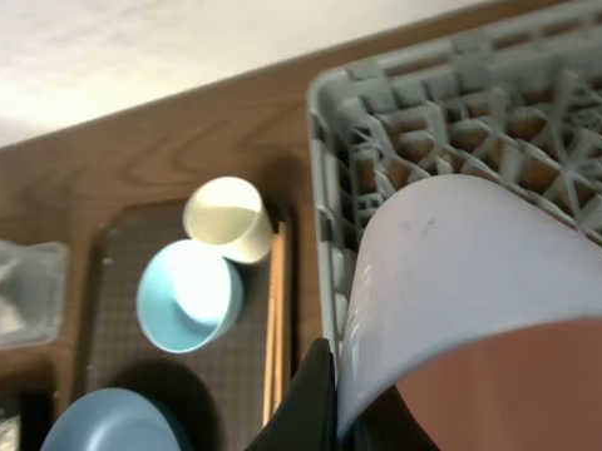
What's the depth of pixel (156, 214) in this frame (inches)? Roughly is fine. Approx. 22 inches.
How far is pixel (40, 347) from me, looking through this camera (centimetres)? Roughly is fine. Approx. 58 centimetres.
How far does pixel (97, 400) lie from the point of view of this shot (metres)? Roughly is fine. Approx. 0.47 metres.
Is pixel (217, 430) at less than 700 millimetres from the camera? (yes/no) Yes.
